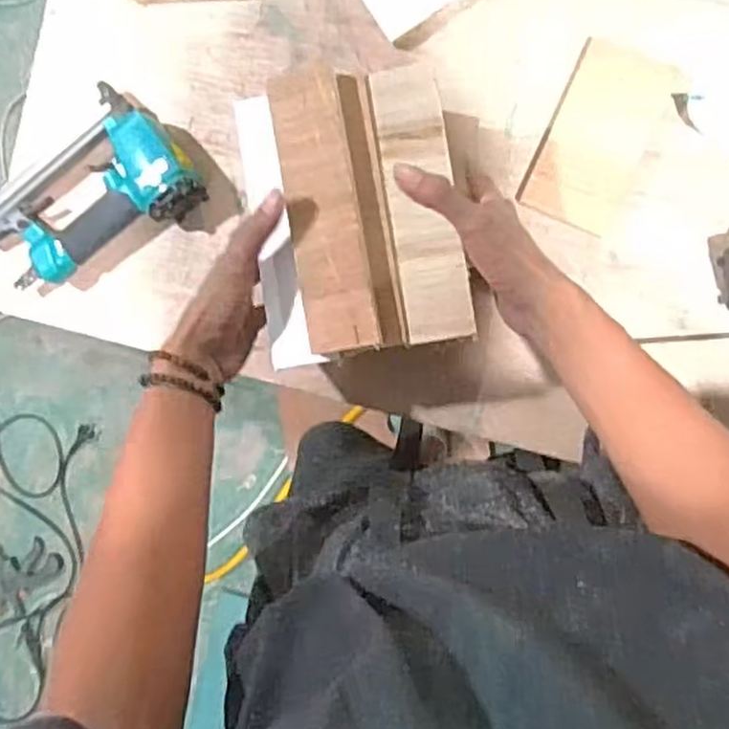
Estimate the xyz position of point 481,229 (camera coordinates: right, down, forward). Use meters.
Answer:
(0.078, -0.091, 0.478)

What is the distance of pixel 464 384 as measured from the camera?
0.646 m

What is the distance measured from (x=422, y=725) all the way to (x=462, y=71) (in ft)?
1.722

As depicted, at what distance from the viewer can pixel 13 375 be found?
184.4 centimetres

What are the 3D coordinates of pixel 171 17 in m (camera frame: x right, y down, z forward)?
(-0.182, -0.329, 0.681)

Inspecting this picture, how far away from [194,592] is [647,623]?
0.276 m

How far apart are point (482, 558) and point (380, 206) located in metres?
0.254

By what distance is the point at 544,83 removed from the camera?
1.989 ft

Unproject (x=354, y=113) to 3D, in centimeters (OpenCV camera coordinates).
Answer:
(-0.7, -18.3, 52.1)

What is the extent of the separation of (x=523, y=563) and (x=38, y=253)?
529mm

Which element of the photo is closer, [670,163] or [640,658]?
[640,658]

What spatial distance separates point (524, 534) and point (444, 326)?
0.515 ft

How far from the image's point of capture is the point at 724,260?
56.2 centimetres

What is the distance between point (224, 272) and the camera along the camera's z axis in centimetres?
52.1

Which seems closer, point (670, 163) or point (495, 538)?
point (495, 538)

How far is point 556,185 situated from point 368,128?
0.602 feet

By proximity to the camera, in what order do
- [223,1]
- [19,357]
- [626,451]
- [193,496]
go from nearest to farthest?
1. [626,451]
2. [193,496]
3. [223,1]
4. [19,357]

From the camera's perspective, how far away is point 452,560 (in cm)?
42.6

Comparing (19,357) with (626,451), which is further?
(19,357)

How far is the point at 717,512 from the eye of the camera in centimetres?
38.6

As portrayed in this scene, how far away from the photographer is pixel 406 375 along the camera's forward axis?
65.5cm

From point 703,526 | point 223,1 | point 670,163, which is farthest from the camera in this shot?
point 223,1

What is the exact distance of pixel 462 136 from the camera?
0.633 m
